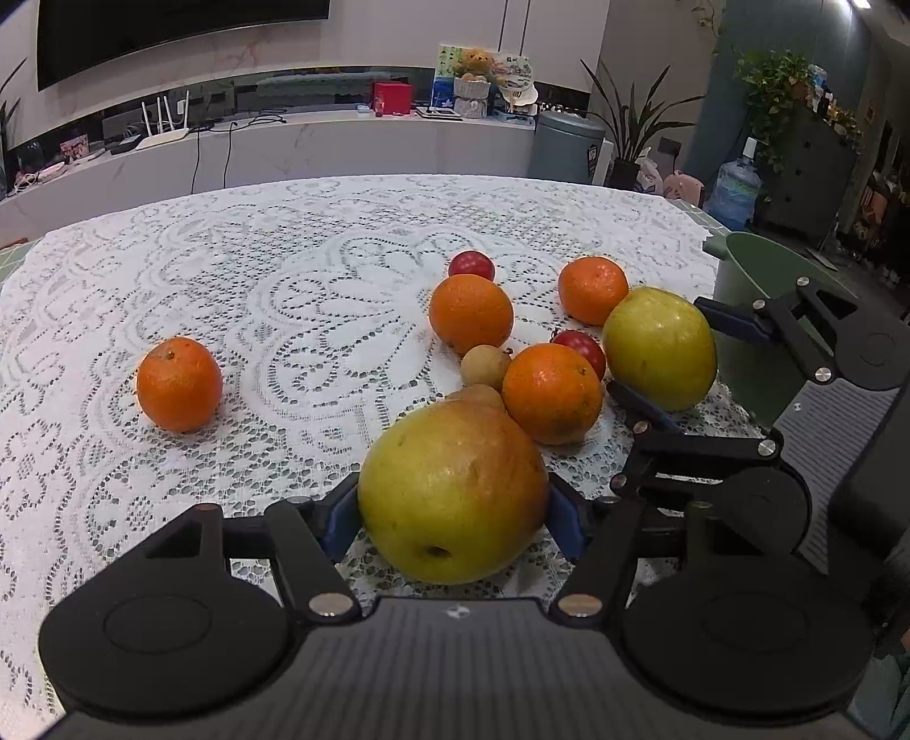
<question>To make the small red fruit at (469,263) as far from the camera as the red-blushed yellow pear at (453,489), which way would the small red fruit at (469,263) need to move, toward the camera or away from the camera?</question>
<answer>Toward the camera</answer>
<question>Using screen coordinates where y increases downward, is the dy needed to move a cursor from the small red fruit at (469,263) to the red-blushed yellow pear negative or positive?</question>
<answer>Positive</answer>
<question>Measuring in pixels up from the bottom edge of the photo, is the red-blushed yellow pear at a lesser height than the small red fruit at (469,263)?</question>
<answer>Yes</answer>
